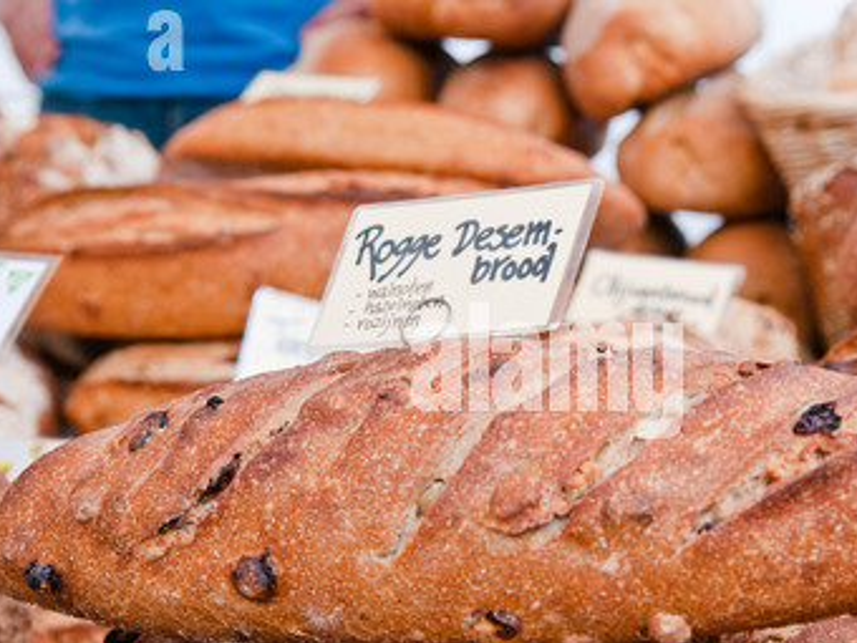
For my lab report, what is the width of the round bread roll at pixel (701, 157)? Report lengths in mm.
108
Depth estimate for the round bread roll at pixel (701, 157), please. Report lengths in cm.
117.5
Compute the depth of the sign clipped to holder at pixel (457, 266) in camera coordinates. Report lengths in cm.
76.9
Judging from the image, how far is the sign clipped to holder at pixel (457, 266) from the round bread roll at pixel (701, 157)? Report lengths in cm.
44.1
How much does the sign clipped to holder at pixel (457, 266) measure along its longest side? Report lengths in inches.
4.8
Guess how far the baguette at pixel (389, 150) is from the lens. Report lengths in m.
1.038
